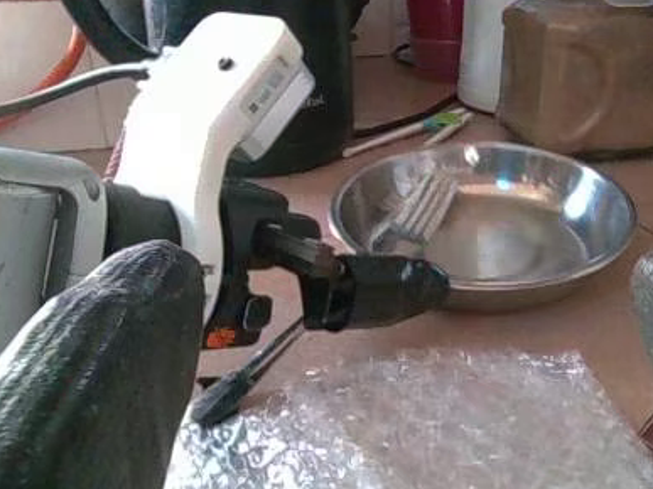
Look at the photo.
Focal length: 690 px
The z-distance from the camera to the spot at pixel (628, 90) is 19.0 in.
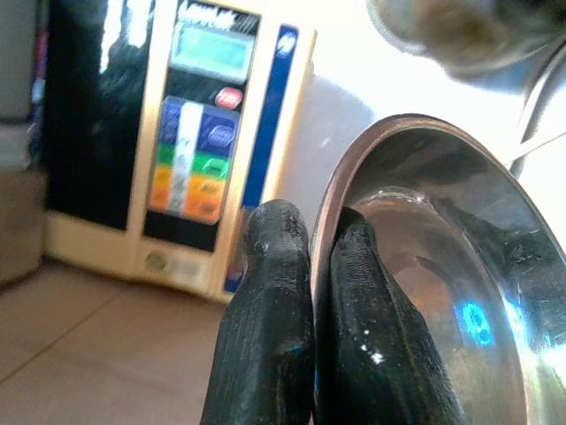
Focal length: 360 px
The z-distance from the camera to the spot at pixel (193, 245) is 13.7 in.
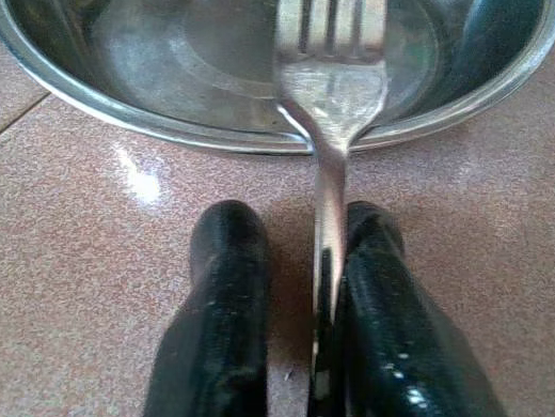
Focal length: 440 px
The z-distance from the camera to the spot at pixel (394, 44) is 6.1 in.
